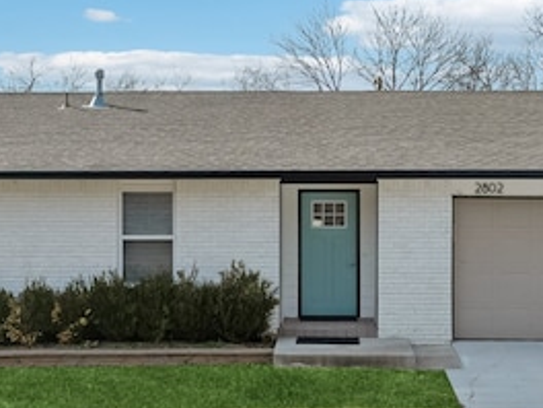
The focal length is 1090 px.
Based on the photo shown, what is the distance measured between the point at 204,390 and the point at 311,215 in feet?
14.3

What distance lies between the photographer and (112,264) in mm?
14361

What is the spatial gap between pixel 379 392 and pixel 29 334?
15.6ft

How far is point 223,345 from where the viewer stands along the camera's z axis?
1334 centimetres

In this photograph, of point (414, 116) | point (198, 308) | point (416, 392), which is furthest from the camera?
point (414, 116)

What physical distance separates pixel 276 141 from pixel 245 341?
314 cm

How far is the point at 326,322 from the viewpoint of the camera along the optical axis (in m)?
14.9

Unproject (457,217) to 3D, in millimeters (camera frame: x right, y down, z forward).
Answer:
(2443, 176, 14208)

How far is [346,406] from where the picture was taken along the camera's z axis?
1054 cm

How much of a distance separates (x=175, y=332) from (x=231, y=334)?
698 millimetres

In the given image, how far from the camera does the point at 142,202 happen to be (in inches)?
572

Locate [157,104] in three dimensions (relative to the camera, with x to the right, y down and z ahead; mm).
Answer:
(-1891, -1652, 18142)

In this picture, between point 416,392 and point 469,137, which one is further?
point 469,137

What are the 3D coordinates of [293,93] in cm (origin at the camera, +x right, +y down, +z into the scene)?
(38, -192, 1902)

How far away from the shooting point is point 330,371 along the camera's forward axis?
476 inches

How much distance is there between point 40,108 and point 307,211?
540 cm

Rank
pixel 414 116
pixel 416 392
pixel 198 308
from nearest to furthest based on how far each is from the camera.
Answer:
pixel 416 392 < pixel 198 308 < pixel 414 116

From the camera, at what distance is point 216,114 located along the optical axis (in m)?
17.3

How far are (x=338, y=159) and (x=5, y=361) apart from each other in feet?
16.1

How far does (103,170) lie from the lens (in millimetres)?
13956

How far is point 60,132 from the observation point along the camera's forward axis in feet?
52.7
